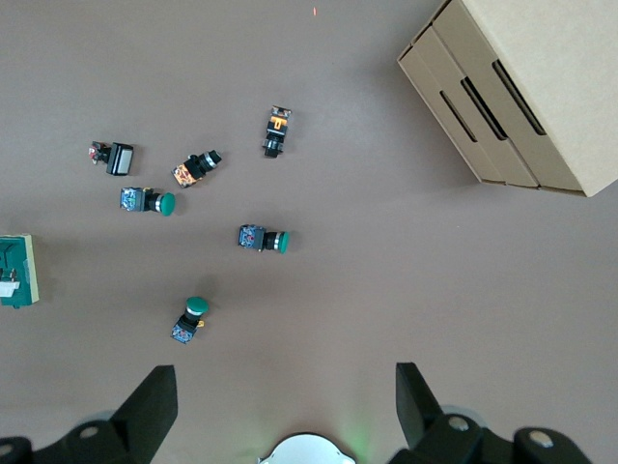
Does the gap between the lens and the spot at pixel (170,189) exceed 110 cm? no
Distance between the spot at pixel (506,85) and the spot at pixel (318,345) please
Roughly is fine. 50 cm
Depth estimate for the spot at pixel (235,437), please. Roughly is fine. 71 cm
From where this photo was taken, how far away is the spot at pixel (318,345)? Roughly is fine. 68 cm
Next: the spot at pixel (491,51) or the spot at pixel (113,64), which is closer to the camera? the spot at pixel (491,51)
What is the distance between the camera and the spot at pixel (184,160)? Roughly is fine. 61 cm
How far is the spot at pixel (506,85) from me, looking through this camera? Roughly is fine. 37 cm
